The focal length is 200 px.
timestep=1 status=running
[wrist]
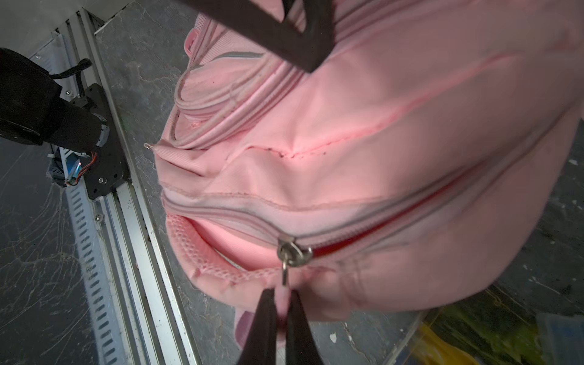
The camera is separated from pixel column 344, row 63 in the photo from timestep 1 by 3.3 inches.
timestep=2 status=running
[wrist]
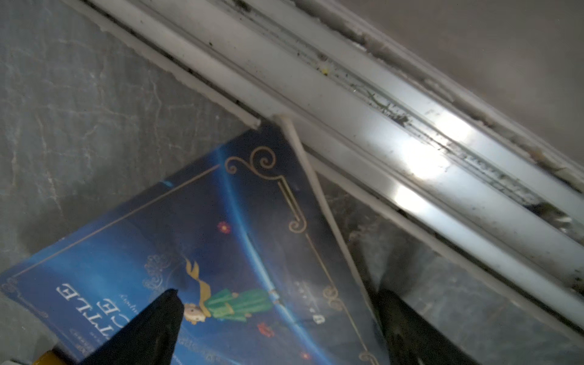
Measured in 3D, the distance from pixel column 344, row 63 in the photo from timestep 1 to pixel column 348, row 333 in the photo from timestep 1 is 9.4 inches.
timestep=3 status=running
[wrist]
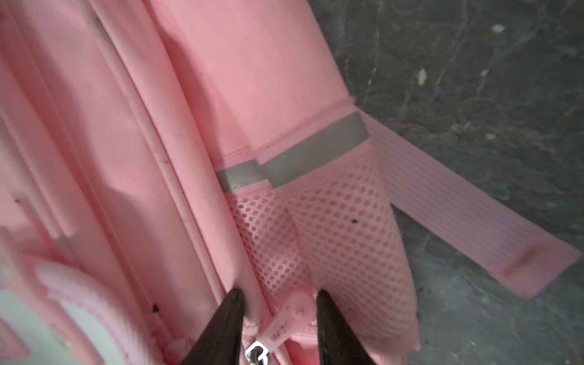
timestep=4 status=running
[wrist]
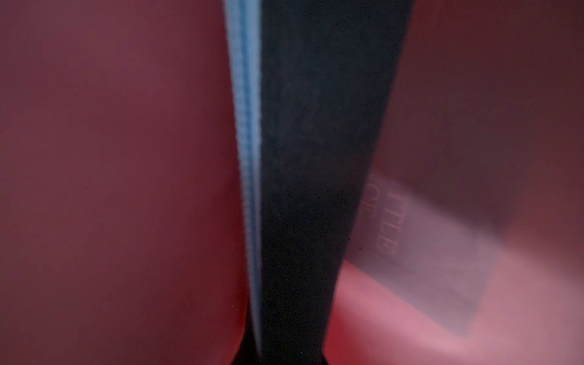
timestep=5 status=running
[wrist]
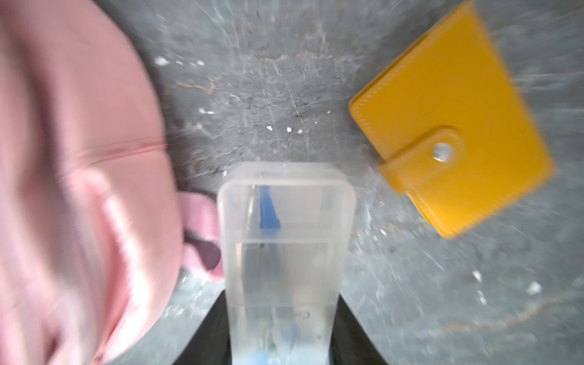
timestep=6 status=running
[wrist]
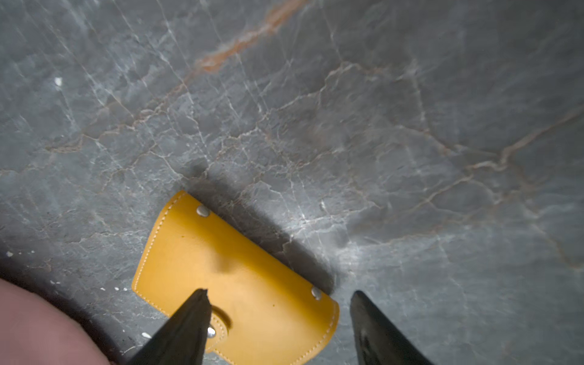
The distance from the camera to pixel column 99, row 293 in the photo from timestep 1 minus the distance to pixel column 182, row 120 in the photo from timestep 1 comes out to 3.6 inches.
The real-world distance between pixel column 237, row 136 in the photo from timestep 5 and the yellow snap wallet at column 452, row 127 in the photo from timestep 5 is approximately 5.2 inches.
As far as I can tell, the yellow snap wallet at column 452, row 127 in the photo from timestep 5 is 4.7 inches from the camera.
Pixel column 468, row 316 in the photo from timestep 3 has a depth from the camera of 4.0 inches.
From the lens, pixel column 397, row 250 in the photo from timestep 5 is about 6.3 inches away.
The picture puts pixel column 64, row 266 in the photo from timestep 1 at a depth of 12.3 inches.
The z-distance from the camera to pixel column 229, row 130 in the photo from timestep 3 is 3.2 inches.
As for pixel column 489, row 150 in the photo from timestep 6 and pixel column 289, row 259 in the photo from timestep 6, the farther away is pixel column 289, row 259 in the photo from timestep 6.
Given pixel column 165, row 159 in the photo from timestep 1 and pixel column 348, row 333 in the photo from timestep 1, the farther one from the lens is pixel column 348, row 333 in the photo from timestep 1.
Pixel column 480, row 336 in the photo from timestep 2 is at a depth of 3.6 inches.
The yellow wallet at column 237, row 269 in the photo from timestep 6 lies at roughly 4.1 inches from the camera.
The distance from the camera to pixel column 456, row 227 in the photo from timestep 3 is 3.7 inches.
